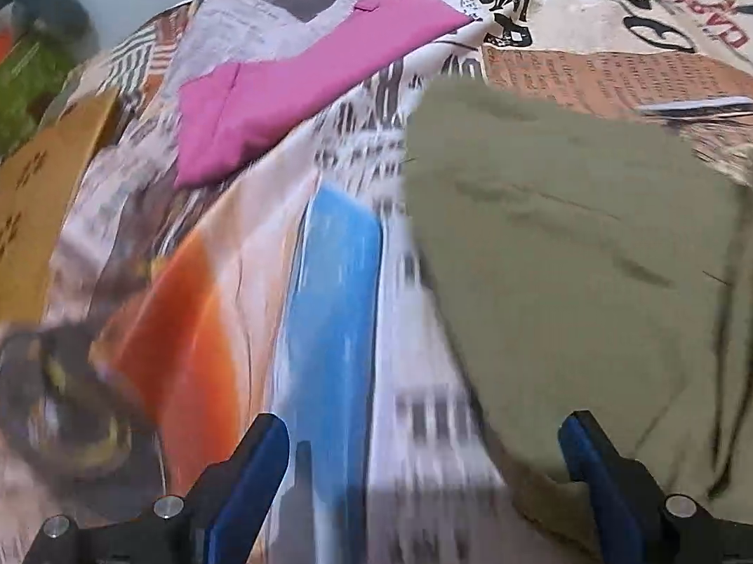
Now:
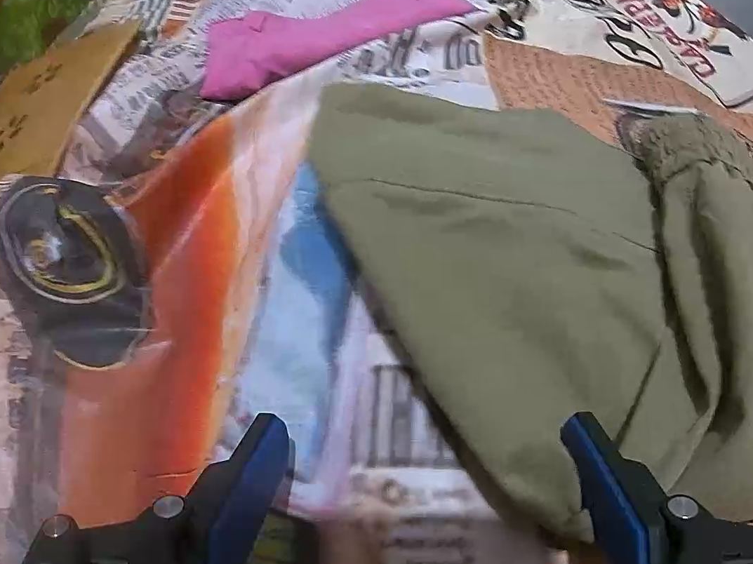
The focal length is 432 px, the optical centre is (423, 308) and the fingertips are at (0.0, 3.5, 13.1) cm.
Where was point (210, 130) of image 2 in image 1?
[185, 248]
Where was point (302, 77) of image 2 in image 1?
[276, 155]
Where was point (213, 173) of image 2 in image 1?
[196, 302]
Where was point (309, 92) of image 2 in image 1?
[288, 172]
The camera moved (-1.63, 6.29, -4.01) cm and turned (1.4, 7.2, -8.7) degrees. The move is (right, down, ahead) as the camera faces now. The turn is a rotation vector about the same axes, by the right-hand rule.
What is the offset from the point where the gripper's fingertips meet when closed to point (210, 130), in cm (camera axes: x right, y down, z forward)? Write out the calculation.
In image 1: (185, 248)
Lens distortion: large, but it mostly cancels out here
With the camera's turn undone = (185, 248) rotated by (-1.4, -7.2, 8.7) degrees = (122, 212)
Parallax in x = 122 − 210 = -88 px
Pixels from centre = 122 − 423 = -301 px
Depth = (focal length × move right − pixels from centre × move ahead) ÷ parallax = (432 × (-1.63) − (-301) × (-4.01)) ÷ (-88) = (-704.16 − 1207.01) ÷ (-88) = -1911.17 ÷ (-88) = 21.7 cm
Right of the camera ≈ -12.6 cm
Down from the camera ≈ -10.5 cm
From the fingertips = (right, down, depth) − fingertips = (-12.6, -10.5, 21.7) − (0.0, 3.5, 13.1) = (-12.6, -14.0, 8.6) cm
Between the fingers? no
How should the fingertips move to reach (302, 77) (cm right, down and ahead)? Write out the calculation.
In image 1: (276, 155)
Lens distortion: too large to triangulate
Depth ≈ 25.6 cm
Right of the camera ≈ -8.3 cm
Down from the camera ≈ -15.7 cm
From the fingertips = (right, down, depth) − fingertips = (-8.3, -15.7, 25.6) − (0.0, 3.5, 13.1) = (-8.3, -19.2, 12.5) cm
Between the fingers? no
